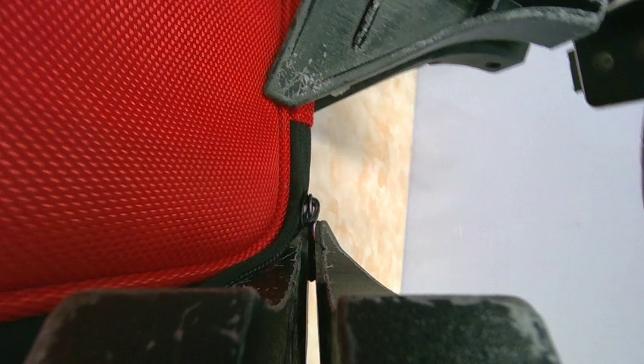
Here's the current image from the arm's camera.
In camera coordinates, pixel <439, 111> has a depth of 0.44 m.
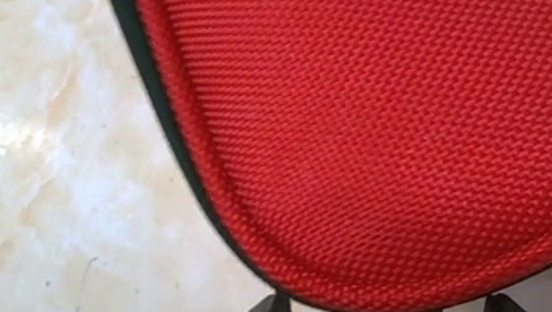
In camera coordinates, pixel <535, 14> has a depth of 0.12 m.
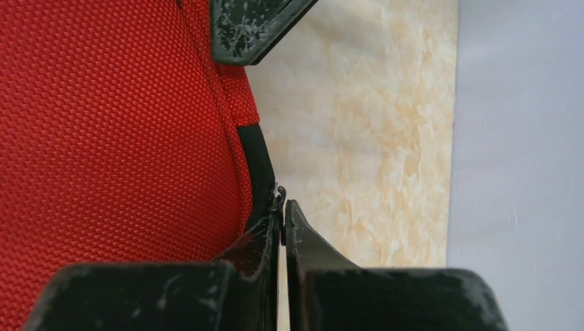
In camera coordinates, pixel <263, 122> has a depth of 0.22 m.
